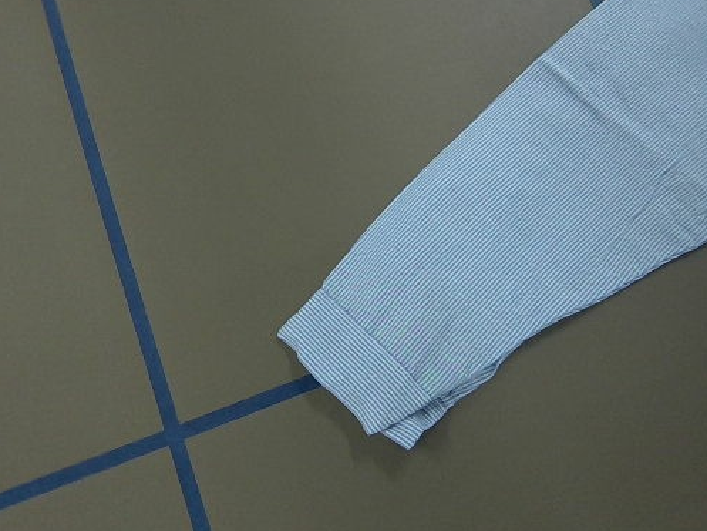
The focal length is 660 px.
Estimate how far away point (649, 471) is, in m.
0.429
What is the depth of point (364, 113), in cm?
49.0
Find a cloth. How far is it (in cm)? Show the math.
Location: (665, 117)
Edge pixels: (521, 75), (668, 260)
Apparent span = √((668 - 521)² + (260 - 75)²) = 236 px
True span ≈ 17.1 cm
Distance from the camera = focal length × true span / apparent span = 660 × 17.1 / 236 = 47.8 cm
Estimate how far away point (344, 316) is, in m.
0.447
